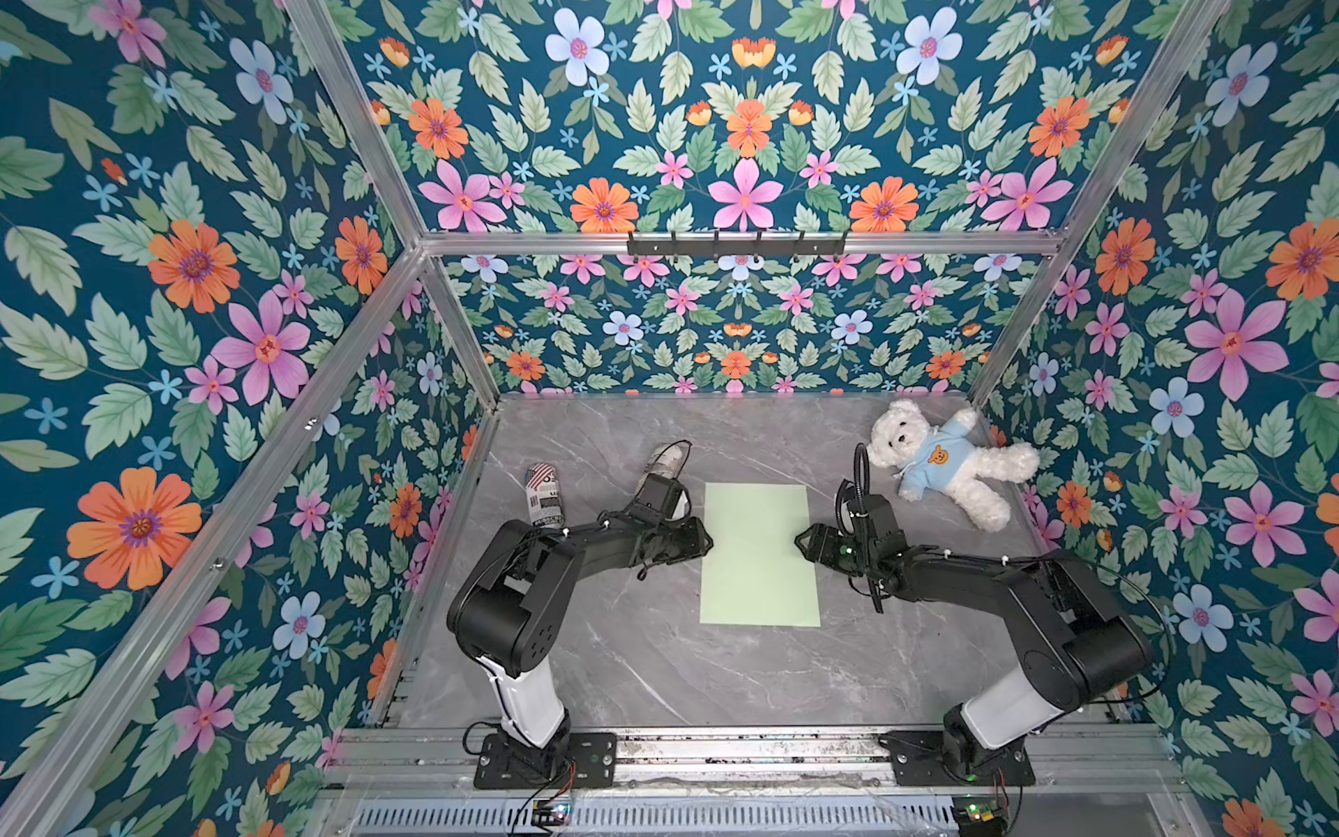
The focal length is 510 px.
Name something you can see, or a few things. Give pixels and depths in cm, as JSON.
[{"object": "black hook rail", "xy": [673, 247], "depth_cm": 93.6}, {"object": "white teddy bear blue hoodie", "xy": [925, 455], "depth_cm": 102.5}]
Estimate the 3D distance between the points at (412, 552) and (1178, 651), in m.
1.281
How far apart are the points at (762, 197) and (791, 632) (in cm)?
75.8
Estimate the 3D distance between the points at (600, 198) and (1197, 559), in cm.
107.9
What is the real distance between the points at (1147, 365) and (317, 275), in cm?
125.8
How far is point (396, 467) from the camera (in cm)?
92.9
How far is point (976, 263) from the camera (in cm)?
99.8
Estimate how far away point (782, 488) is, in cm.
106.8
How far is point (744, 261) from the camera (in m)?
0.995
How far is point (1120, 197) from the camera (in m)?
0.844
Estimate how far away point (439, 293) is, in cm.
101.4
